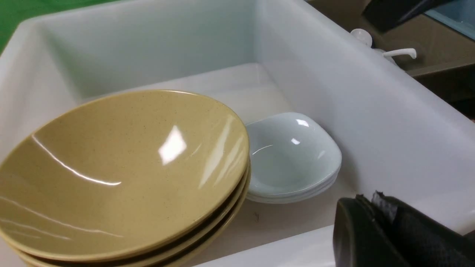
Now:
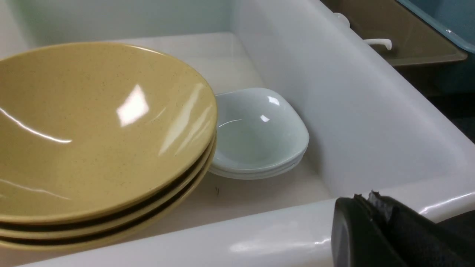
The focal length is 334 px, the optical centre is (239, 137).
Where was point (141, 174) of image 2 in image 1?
[185, 207]
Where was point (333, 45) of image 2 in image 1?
[353, 64]
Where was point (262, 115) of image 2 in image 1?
[292, 139]
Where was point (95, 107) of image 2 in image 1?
[138, 149]
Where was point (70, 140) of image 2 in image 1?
[119, 182]
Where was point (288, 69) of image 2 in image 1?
[313, 91]
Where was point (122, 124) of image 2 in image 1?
[164, 162]
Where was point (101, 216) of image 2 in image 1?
[153, 249]
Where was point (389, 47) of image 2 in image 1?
[413, 56]
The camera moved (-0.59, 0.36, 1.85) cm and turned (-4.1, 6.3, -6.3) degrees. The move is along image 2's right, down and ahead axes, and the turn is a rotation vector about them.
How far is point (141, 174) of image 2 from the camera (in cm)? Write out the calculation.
Match in image 1: (185, 207)
Lens distortion: small
Corrected for the turn = (185, 207) rotated by (4.1, -6.3, 6.3) degrees = (141, 175)
Shift in y = 175 - 174 = 1 px, too small to triangulate
Depth ≈ 32.9 cm
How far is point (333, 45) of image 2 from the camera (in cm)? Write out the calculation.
Match in image 1: (353, 64)
Lens distortion: small
Corrected for the turn = (353, 64) rotated by (4.1, -6.3, 6.3) degrees = (323, 52)
Shift in x = 323 - 333 = -10 px
Pixels from centre = 323 - 239 = 84 px
Depth = (focal length * move right - pixels from centre * move ahead) / shift = (334 * (-0.59) - 84 * 1.85) / (-10) = (-197.06 - 155.4) / (-10) = -352.46 / (-10) = 35.2 cm
